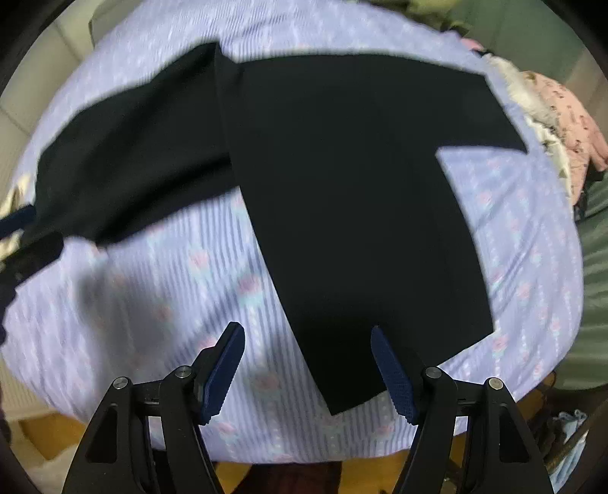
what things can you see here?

a black garment, a light purple patterned sheet, black gripper fingers, and some fabric items around the edges.

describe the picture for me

a black piece of clothing is spread out on a striped, floral lilac sheet, with dark gripper fingers reaching in from the bottom and left edges.

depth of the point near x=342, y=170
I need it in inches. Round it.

8 inches

